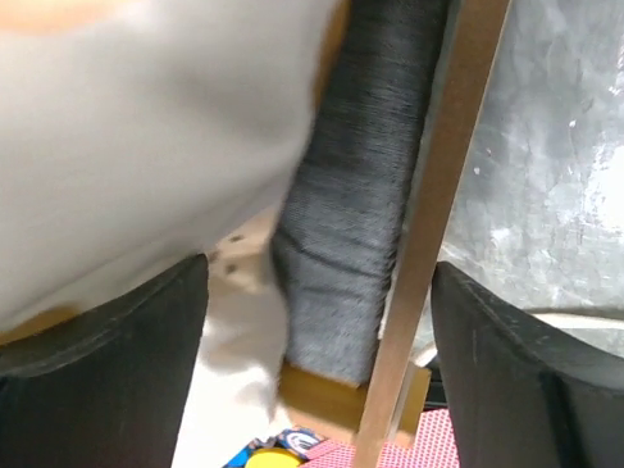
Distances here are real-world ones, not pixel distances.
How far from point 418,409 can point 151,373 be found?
0.129m

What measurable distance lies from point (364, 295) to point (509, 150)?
9.6cm

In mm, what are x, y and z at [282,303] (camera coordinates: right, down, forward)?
(-11, 26, 193)

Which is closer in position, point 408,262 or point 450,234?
point 408,262

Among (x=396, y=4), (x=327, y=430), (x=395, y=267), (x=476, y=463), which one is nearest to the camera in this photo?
(x=476, y=463)

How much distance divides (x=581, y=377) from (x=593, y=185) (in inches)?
6.74

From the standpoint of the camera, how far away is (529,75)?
7.73 inches

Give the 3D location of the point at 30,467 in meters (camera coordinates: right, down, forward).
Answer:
(-0.037, 0.031, 0.069)

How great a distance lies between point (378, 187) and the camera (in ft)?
0.517

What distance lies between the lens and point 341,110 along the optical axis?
151mm

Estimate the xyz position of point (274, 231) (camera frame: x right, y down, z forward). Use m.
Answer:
(-0.013, -0.001, 0.186)

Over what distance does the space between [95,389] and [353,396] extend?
0.135 meters

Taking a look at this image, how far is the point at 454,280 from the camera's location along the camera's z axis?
122mm

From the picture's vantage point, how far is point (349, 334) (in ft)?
0.629

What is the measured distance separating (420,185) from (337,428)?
0.109 meters

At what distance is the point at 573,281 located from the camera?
235 mm

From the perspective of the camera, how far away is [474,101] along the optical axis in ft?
0.389

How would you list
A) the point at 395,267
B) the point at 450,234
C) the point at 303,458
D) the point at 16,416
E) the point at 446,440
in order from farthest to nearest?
the point at 303,458 → the point at 446,440 → the point at 450,234 → the point at 395,267 → the point at 16,416

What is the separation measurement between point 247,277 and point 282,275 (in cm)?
2.1

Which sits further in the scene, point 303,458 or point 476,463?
point 303,458

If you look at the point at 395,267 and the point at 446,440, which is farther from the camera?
the point at 446,440

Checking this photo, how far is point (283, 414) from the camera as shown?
0.203m

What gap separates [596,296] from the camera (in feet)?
0.769
